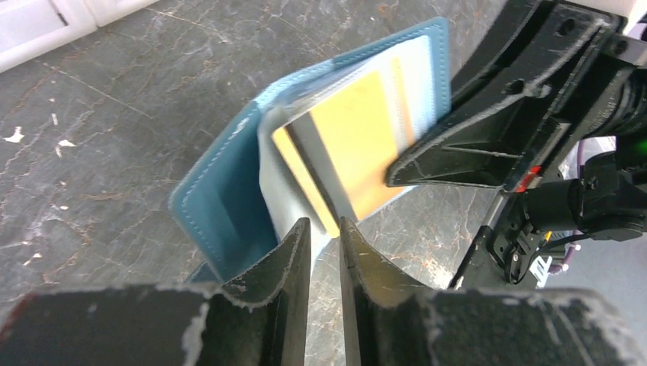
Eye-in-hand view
Looking through the camera, point (609, 88) is about 6.4 inches away.
From the viewpoint of this photo, point (328, 146) is 6.0 inches away.
Looking at point (613, 88) and point (156, 323), the camera sits closer to point (156, 323).
The distance from point (526, 258) to point (609, 88) is 12.1 inches.
